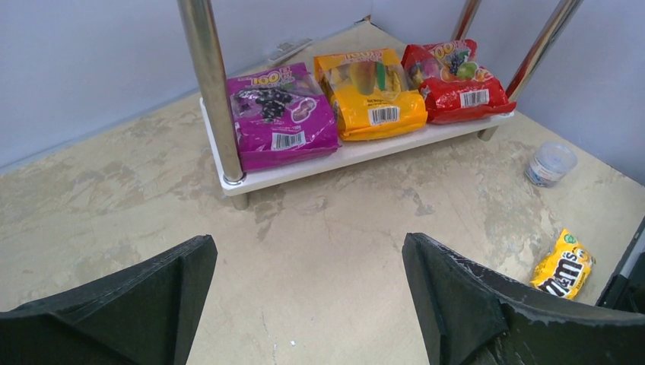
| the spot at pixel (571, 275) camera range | 422 millimeters |
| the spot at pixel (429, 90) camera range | 487 millimeters |
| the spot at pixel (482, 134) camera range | 606 millimeters |
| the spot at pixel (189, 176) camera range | 510 millimeters |
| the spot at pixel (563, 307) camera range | 65 millimeters |
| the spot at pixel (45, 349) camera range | 59 millimeters |
